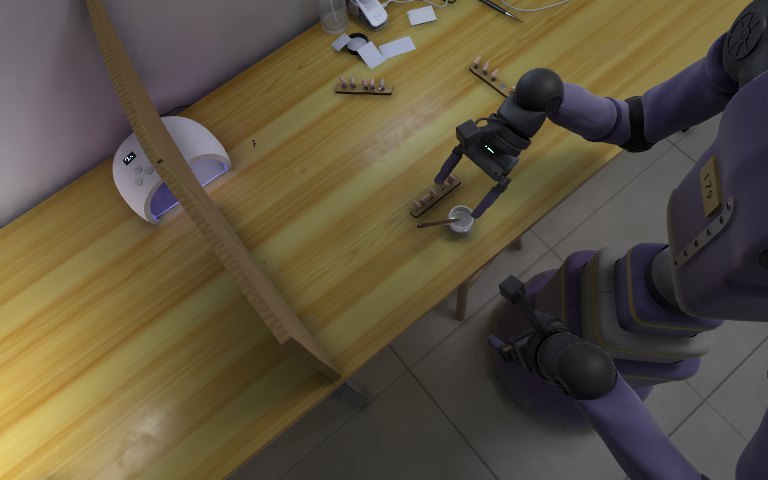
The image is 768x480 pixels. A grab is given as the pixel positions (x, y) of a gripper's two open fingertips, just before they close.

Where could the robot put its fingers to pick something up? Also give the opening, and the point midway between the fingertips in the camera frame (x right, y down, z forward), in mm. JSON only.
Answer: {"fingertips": [[355, 61], [375, 42]], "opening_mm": 59, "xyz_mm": [-38, -384, 1018]}

